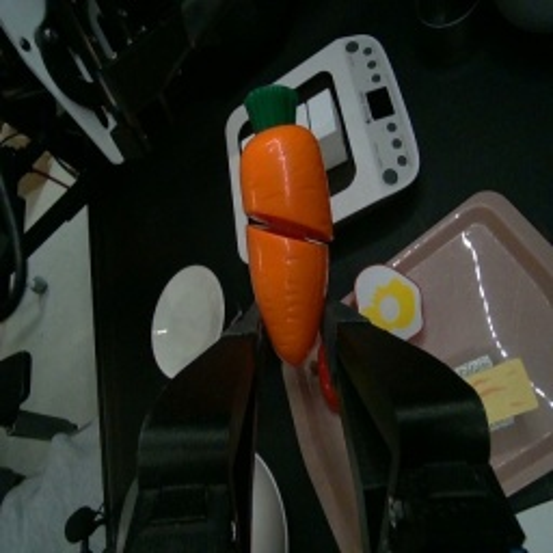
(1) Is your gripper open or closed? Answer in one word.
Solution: Open
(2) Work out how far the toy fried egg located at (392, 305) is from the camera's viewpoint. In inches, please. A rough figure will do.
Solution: around 10 inches
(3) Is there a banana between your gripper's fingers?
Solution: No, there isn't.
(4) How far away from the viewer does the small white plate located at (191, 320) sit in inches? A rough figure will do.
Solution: around 15 inches
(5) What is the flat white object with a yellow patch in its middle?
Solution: It is a toy fried egg.
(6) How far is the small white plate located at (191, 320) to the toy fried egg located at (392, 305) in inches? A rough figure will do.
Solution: around 9 inches
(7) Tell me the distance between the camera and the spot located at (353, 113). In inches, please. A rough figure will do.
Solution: around 12 inches
